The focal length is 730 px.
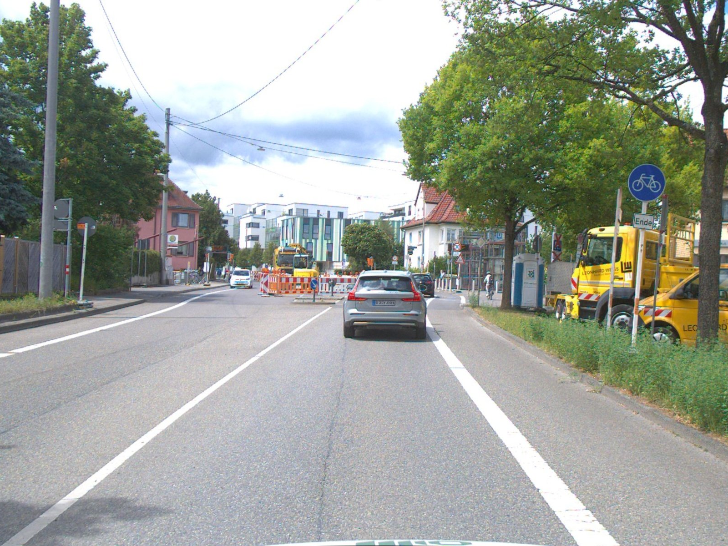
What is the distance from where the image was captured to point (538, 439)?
22.0 ft

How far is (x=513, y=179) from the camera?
25.4 m

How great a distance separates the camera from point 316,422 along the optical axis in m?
7.34

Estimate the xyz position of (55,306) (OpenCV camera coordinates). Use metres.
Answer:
(-8.38, 0.88, 20.11)

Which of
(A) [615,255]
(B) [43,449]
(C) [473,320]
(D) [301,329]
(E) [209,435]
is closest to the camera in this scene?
(B) [43,449]

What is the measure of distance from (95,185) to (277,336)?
749 inches

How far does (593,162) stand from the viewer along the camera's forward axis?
2856 centimetres

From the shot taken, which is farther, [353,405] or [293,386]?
[293,386]

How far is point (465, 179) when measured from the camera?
27.5 m

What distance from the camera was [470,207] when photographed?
32.0 meters

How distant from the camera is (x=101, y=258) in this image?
110ft

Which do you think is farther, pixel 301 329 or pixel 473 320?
pixel 473 320

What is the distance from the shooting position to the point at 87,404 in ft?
27.5

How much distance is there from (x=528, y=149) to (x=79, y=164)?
18.6 metres

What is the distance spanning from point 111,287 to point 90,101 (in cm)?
891

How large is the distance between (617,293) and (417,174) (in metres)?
15.4

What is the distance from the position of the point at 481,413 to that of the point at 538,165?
20557 mm

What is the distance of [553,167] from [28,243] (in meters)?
19.0

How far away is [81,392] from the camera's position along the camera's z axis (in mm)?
8984

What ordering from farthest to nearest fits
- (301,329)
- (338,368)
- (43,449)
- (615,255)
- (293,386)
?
(301,329)
(615,255)
(338,368)
(293,386)
(43,449)

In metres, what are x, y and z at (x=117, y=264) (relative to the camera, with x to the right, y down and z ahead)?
(-12.47, -0.42, 37.36)

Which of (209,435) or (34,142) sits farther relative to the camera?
(34,142)

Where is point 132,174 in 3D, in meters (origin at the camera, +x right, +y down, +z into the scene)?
(-10.33, -4.16, 32.88)
